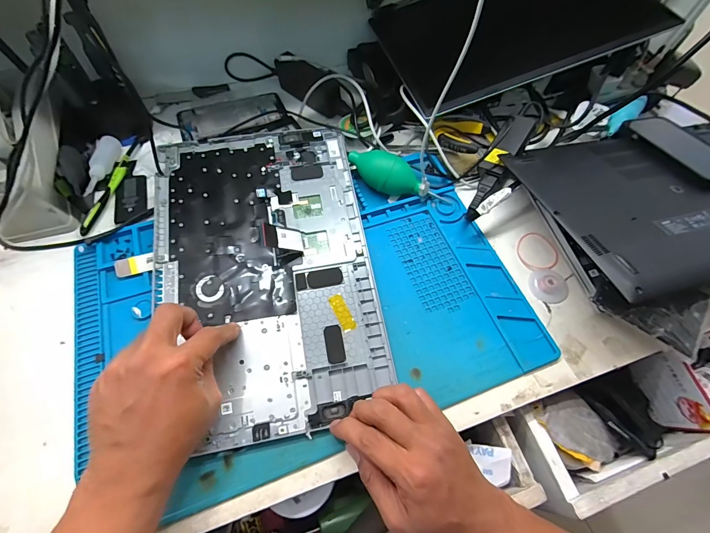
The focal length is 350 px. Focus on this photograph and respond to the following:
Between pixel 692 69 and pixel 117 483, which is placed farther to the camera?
pixel 692 69

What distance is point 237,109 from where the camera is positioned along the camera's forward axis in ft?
1.78

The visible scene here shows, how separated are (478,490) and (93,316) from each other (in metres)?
0.42

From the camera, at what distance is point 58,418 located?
1.108ft

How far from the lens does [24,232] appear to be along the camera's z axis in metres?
0.42

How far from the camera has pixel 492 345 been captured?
38.3 cm

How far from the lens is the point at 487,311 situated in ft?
1.31

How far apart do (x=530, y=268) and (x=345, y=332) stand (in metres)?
0.24

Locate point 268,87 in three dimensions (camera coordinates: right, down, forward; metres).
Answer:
(-0.144, -0.298, 0.580)

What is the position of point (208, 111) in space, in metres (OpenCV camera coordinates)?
(-0.227, -0.240, 0.539)

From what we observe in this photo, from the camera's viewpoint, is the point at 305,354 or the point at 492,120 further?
the point at 492,120

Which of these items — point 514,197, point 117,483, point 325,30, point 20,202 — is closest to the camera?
point 117,483

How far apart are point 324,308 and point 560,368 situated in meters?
0.26

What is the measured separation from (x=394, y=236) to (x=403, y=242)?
1.4cm

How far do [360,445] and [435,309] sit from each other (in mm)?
175

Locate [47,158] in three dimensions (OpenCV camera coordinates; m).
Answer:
(-0.377, -0.132, 0.427)

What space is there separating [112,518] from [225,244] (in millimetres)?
260

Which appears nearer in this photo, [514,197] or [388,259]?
[388,259]

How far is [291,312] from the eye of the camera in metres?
0.38

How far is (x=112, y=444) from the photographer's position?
0.816ft

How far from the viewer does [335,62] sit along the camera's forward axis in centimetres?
60.4

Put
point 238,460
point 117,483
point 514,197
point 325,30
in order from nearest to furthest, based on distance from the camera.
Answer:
1. point 117,483
2. point 238,460
3. point 514,197
4. point 325,30

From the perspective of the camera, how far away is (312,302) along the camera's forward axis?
38.5 cm
